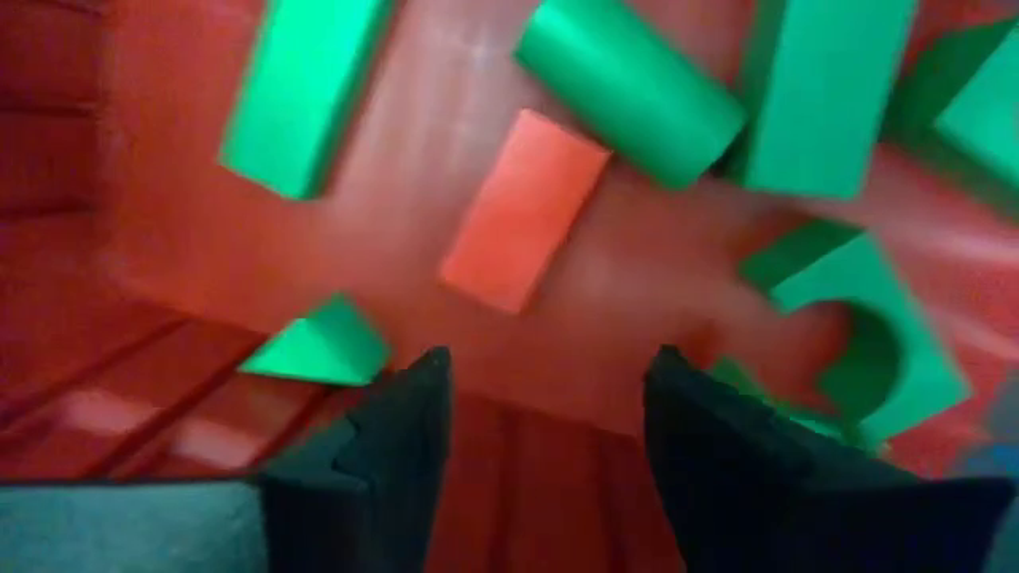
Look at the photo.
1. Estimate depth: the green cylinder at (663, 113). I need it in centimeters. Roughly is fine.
~14 cm
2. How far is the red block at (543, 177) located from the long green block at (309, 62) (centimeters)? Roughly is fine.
~8 cm
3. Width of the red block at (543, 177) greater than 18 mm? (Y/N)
Y
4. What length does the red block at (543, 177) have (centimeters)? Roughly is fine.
~6 cm
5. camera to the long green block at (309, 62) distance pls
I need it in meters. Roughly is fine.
~0.16 m
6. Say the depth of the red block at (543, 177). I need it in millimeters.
~158 mm
